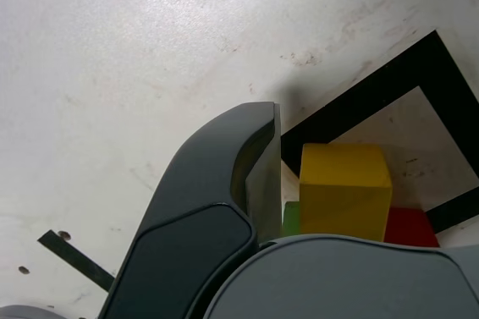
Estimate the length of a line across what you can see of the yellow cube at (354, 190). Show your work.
Real size ≈ 3.8 cm
Edge pixels: (300, 187), (391, 193)
Size in pixels = sqrt((391 - 300)^2 + (193 - 187)^2) = 91 px
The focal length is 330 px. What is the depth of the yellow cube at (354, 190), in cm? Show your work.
Depth = focal length * real size / size in pixels = 330 * 3.8 / 91 = 13.8 cm
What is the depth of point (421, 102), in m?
0.162
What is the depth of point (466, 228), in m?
0.195
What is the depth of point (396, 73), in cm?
15.7
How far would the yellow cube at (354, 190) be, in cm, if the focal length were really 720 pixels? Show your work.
Depth = focal length * real size / size in pixels = 720 * 3.8 / 91 = 30.1 cm
